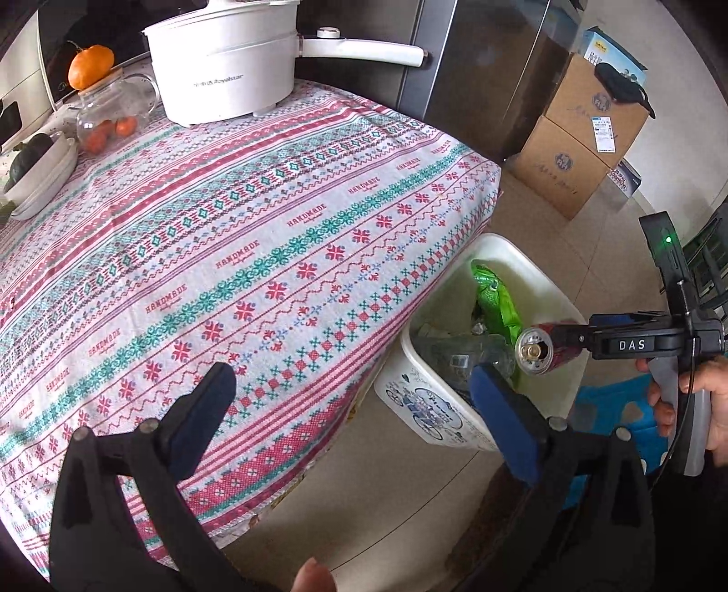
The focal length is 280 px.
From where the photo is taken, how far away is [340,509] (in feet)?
1.155

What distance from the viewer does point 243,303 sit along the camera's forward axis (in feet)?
0.633

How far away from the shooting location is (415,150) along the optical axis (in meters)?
0.313

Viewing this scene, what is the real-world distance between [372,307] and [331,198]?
0.117 m

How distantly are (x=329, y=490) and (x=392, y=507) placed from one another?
0.116m

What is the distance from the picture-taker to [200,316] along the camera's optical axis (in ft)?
0.601

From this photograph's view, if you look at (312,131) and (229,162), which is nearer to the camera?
(229,162)

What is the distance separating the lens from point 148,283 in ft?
0.622

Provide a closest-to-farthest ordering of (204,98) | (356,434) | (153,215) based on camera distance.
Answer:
(153,215), (204,98), (356,434)

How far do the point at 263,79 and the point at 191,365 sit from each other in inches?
13.65

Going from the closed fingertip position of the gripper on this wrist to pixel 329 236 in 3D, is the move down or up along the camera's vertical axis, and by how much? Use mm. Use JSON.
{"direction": "up", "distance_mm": 77}

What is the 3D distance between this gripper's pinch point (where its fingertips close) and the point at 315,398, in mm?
55

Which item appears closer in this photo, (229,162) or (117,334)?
(117,334)

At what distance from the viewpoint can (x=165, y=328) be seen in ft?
0.564

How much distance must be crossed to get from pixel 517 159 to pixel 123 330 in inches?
46.50

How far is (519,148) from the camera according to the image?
0.931 m

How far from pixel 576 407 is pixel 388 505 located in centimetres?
50.2

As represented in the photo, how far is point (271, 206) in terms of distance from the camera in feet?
0.798

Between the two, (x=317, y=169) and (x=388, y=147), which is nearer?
(x=317, y=169)

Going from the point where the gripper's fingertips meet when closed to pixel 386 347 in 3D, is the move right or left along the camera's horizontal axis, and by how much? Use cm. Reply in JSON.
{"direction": "right", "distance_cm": 2.5}

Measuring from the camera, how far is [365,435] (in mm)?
421

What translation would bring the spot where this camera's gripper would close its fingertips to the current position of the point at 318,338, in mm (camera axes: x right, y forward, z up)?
(-23, 56, 0)

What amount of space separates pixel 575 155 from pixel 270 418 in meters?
1.122

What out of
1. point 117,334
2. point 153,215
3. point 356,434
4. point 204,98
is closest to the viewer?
point 117,334

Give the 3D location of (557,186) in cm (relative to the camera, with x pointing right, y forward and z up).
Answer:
(77.0, 79.3, 37.6)

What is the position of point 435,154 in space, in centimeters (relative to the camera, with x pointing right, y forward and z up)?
(10.6, 31.5, 16.7)

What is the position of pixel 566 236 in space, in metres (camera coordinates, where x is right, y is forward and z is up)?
(0.776, 0.784, 0.183)
